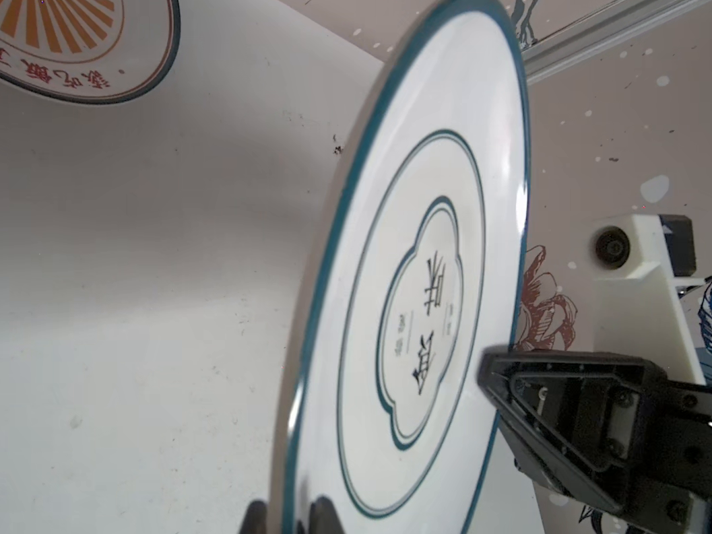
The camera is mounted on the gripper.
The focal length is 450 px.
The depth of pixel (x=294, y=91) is 42.4 centimeters.
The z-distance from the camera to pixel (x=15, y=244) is 19.5 centimeters.
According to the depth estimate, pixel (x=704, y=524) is 20.4 centimeters from the camera.
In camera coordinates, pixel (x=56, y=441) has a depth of 19.5 centimeters.
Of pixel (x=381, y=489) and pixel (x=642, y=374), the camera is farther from pixel (x=642, y=374).
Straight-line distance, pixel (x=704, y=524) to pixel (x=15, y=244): 31.6 centimeters.
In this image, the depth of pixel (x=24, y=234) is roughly 19.9 centimeters.
